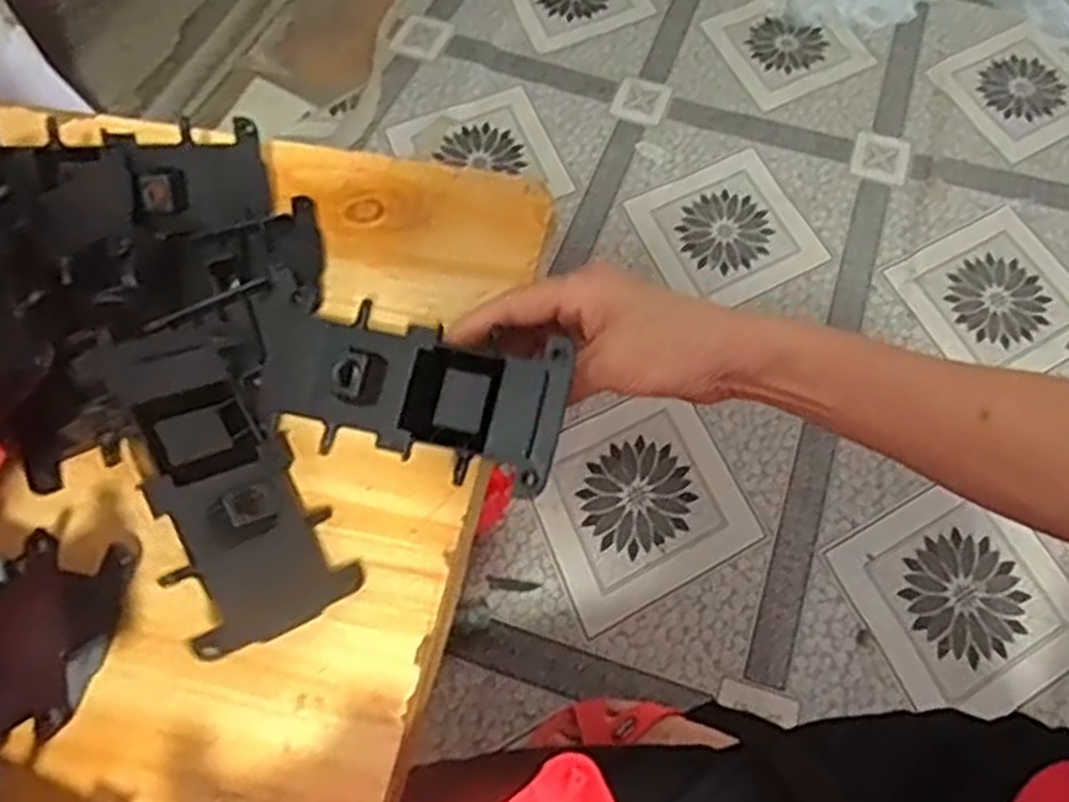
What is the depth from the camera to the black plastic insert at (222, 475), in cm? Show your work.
Opposite edges: (166, 328), (283, 635)
Actual size across the line of sight ~ 14.7 cm
Size in the image = sqrt((283 - 166)**2 + (635 - 328)**2) = 329 px
Focal length ~ 890 px
Distance = focal length * actual size / size in the image = 890 * 14.7 / 329 = 39.8 cm
